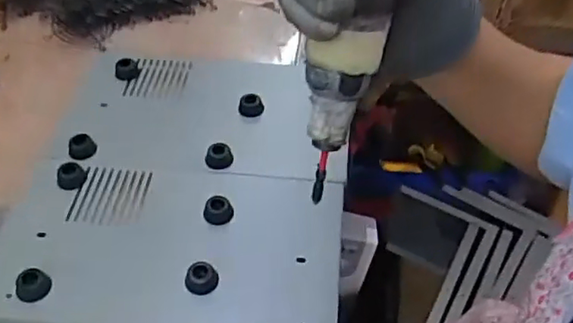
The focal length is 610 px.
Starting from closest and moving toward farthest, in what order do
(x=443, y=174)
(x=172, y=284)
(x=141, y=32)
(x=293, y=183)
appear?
(x=172, y=284)
(x=293, y=183)
(x=141, y=32)
(x=443, y=174)

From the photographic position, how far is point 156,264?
475 millimetres

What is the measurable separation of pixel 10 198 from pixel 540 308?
0.434m

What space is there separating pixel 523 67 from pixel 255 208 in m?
0.234

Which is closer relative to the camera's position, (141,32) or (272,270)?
(272,270)

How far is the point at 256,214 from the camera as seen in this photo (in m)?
0.502

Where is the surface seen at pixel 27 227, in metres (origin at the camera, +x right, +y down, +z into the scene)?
(-0.209, 0.053, 0.490)

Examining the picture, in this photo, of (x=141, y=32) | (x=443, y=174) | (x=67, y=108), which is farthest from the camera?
(x=443, y=174)

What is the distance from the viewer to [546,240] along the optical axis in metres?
0.896

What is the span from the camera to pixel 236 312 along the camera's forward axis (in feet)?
1.463

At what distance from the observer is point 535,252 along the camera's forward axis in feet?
2.889

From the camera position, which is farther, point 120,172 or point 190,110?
point 190,110

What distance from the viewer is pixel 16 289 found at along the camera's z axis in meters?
0.437

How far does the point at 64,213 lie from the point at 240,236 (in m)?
0.147

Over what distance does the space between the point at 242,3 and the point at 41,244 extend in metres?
0.395

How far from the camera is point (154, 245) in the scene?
0.485 m

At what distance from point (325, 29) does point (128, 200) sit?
10.98 inches

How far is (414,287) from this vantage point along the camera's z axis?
3.213 ft

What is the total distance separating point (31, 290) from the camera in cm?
43.9

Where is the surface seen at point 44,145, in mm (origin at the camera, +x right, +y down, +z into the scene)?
(-222, -14, 555)

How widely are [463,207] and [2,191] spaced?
64.1 centimetres

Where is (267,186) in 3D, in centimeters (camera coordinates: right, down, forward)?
(-1.7, 2.1, 52.2)

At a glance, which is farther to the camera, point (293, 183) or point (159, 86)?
point (159, 86)
